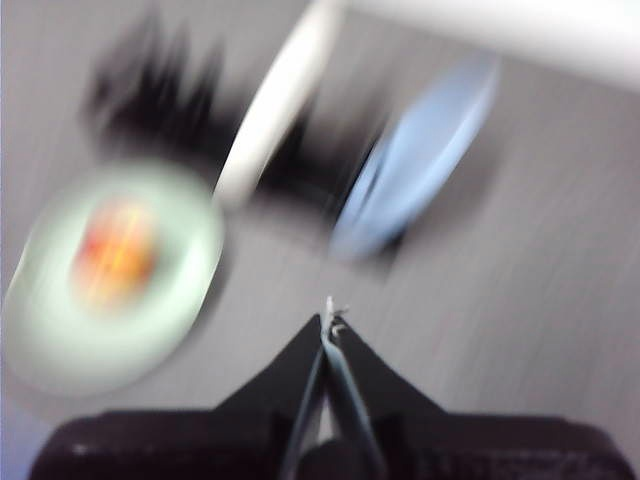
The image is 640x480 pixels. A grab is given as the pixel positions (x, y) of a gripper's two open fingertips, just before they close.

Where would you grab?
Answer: [[76, 287], [162, 236]]

